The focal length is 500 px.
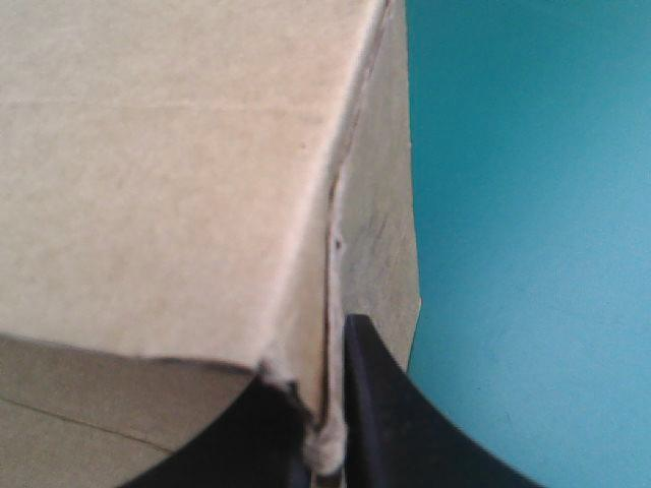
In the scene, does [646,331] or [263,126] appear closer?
[263,126]

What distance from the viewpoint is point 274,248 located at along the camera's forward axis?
8.8 centimetres

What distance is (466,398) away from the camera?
22.9cm

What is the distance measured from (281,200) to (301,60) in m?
0.036

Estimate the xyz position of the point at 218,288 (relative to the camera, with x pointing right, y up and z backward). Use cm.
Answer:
(-1.8, -1.1, -8.5)

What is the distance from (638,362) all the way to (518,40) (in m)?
0.193

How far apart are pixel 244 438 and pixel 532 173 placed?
9.33 inches

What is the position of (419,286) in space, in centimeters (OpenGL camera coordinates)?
(4.9, -3.4, -25.7)

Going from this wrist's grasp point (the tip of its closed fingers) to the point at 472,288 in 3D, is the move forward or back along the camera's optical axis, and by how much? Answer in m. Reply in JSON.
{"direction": "forward", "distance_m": 0.127}

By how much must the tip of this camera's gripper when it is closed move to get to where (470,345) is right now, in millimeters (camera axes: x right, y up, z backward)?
(68, -27, -116)

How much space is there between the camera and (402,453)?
0.067 m

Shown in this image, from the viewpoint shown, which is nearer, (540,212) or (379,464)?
(379,464)

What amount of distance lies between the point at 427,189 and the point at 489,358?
95 millimetres

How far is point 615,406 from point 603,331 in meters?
0.031

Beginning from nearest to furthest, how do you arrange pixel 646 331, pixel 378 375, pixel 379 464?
pixel 379 464 < pixel 378 375 < pixel 646 331

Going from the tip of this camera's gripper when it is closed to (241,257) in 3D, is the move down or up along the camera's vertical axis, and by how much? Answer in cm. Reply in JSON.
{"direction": "up", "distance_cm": 2.6}

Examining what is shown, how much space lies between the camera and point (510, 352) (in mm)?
232

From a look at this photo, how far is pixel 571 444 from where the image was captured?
0.210m

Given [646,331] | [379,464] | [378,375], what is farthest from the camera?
[646,331]

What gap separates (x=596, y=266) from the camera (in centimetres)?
23.7

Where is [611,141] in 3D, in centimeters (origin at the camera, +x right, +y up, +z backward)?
(14.8, 4.1, -26.2)

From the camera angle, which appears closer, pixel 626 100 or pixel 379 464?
pixel 379 464

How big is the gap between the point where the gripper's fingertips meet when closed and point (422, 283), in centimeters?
14.4

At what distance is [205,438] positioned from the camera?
0.230 ft

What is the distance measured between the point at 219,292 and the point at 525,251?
0.202m

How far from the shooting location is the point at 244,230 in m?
0.091

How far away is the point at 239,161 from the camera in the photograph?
9.8 centimetres
